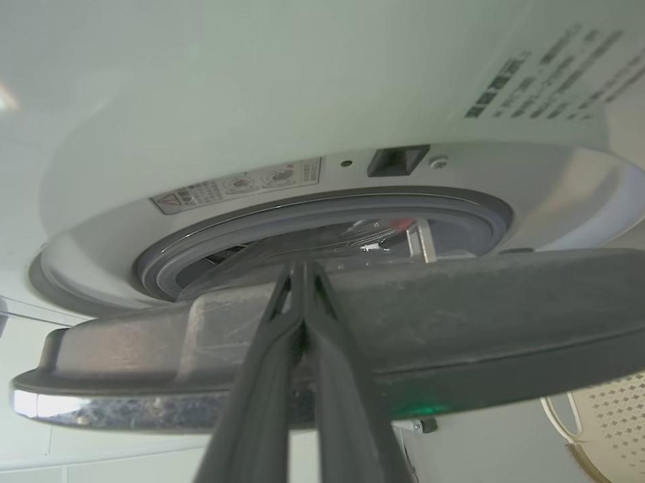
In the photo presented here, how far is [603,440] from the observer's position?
0.39 metres

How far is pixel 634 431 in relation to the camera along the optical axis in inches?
15.51

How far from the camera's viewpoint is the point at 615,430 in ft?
1.29

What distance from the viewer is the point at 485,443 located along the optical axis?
711 mm

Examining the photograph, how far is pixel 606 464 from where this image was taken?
37.9 cm
